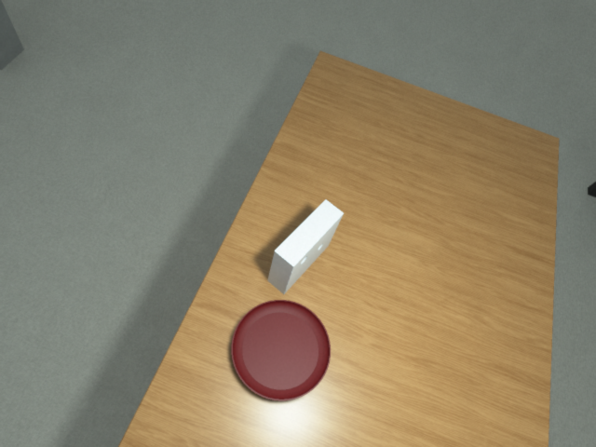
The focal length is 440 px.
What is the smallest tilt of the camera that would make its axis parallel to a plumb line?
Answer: 31 degrees
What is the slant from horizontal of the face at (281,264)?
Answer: 89 degrees
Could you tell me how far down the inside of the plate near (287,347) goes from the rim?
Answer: 1.5 centimetres
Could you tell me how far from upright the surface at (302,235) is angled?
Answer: 90 degrees
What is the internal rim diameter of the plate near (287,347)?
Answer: 18.3 centimetres
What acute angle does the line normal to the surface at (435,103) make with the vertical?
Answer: 0 degrees
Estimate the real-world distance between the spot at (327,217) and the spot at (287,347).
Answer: 26.0 centimetres
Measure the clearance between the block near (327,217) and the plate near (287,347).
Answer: 1.9 centimetres
